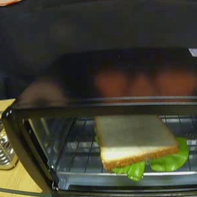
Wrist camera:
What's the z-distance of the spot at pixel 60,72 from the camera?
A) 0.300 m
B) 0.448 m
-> A
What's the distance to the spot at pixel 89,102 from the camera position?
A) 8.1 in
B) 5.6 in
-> A
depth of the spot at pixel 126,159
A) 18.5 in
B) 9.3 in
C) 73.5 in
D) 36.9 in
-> B
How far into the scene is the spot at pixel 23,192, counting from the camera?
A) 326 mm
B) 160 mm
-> A
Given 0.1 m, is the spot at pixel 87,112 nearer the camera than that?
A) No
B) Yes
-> A
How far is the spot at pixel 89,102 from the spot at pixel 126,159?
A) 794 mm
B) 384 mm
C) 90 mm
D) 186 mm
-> C
